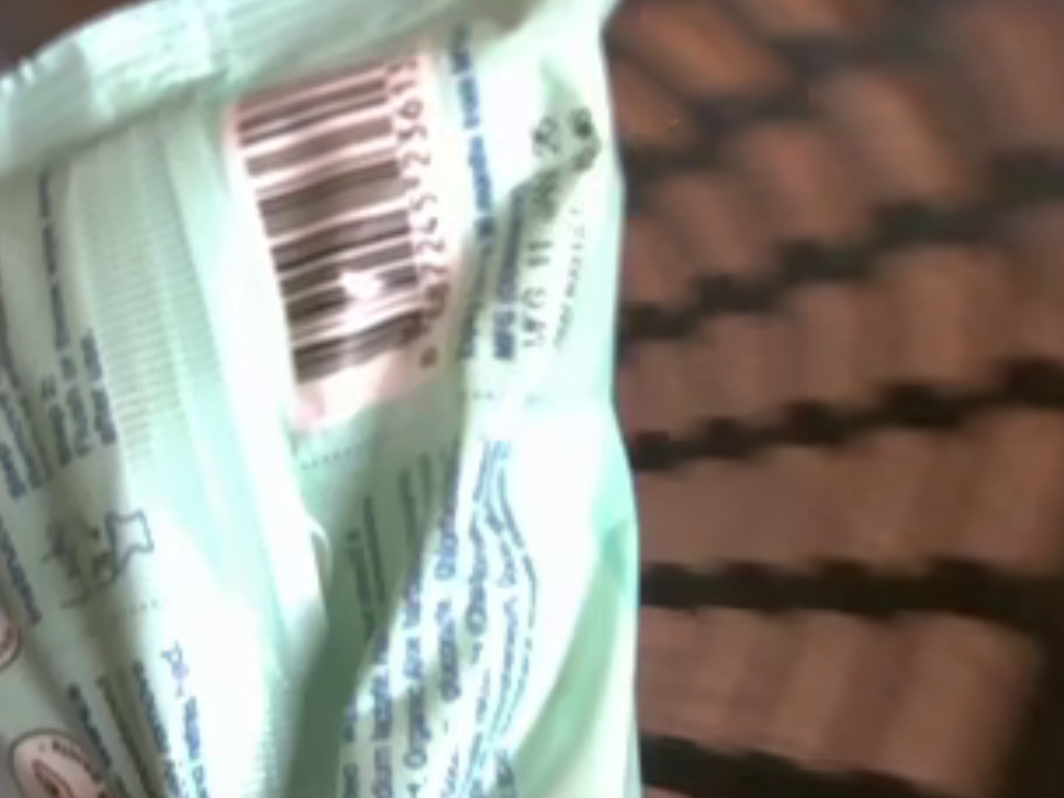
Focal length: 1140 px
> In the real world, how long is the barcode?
0.8 inches
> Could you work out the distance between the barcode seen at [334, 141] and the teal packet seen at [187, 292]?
0.6 inches
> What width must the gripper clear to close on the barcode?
0.5 inches
